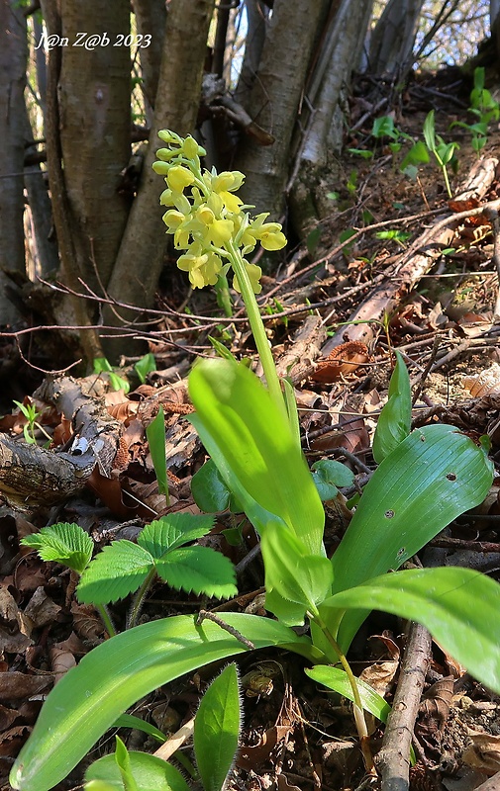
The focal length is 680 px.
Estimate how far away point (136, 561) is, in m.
0.312
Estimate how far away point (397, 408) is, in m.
0.372
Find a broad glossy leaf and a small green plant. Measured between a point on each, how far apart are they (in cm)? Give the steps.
Broad glossy leaf: at (409, 507), depth ≈ 33.3 cm
Small green plant: at (139, 561), depth ≈ 31.3 cm
Difference in the image plane ≈ 13.0 cm
Depth difference = 33.3 - 31.3 = 2.0 cm
Straight-line distance = √(difference in the image plane² + depth difference²) = √(13.0² + 2.0²) = 13.2 cm
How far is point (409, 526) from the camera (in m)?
0.328
